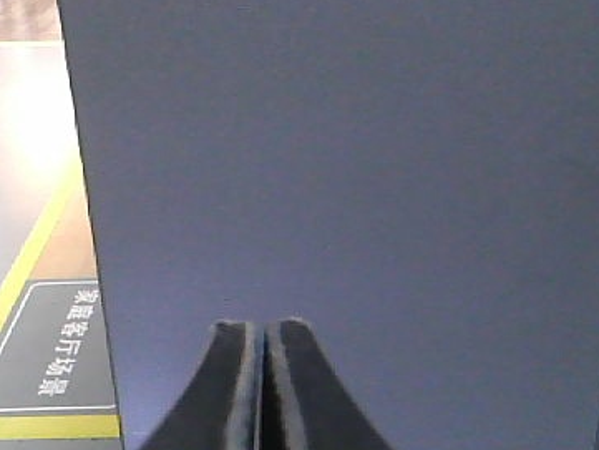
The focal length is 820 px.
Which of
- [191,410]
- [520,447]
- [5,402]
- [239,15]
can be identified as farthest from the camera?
[5,402]

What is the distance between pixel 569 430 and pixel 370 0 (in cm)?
37.3

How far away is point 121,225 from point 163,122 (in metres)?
0.08

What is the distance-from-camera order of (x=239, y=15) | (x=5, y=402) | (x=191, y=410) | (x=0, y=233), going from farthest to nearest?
(x=0, y=233) → (x=5, y=402) → (x=239, y=15) → (x=191, y=410)

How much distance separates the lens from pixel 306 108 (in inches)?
20.32

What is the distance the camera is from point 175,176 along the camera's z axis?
0.54 m

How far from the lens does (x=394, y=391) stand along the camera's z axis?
2.069 feet

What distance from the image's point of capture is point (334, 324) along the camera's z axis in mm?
600

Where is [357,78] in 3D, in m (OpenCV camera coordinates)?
(0.036, -0.091, 0.507)

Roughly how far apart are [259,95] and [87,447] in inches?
44.48

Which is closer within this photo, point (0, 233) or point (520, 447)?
point (520, 447)

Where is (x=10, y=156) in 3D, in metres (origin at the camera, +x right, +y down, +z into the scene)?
(-0.930, -0.218, 2.592)

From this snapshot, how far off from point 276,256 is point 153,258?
86mm

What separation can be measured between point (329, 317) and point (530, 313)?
142 millimetres

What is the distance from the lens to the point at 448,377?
62.5cm

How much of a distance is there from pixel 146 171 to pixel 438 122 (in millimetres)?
193

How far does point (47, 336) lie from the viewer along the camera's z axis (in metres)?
1.75

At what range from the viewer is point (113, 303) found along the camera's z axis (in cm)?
59.3

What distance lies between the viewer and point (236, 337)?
0.370 ft

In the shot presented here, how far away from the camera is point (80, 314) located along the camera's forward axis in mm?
1822

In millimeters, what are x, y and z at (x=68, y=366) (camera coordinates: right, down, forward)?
(-470, 288, 1670)

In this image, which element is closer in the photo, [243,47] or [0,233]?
[243,47]

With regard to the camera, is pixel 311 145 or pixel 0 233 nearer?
pixel 311 145
